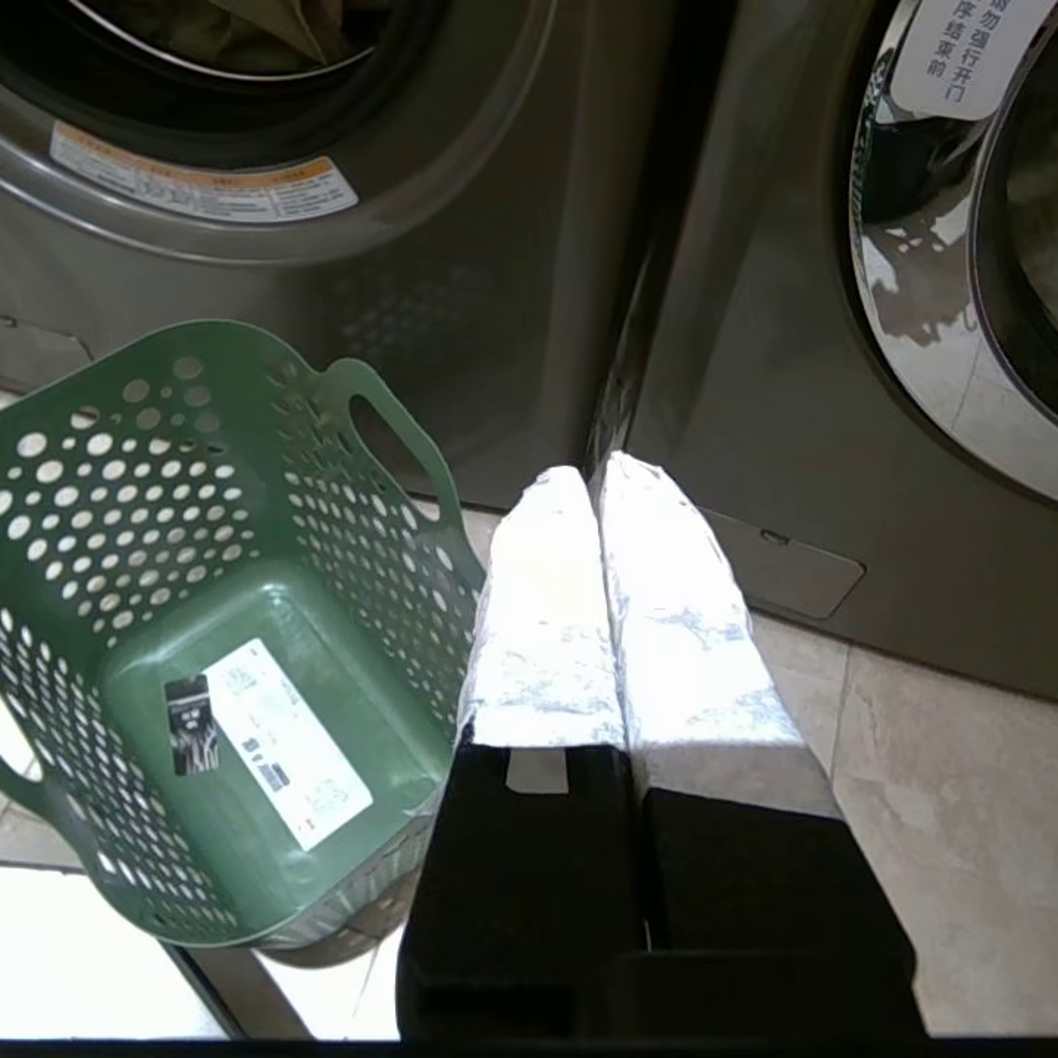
<question>If this photo were printed and then turned round through a full circle, which side would the small white tag seen at (941,71) be on, right or left?</question>
<answer>Right.</answer>
<question>Swinging the camera right or left would put the laundry basket seen at (196,582) closer to the centre of view. Which is it?</question>
<answer>Left.</answer>
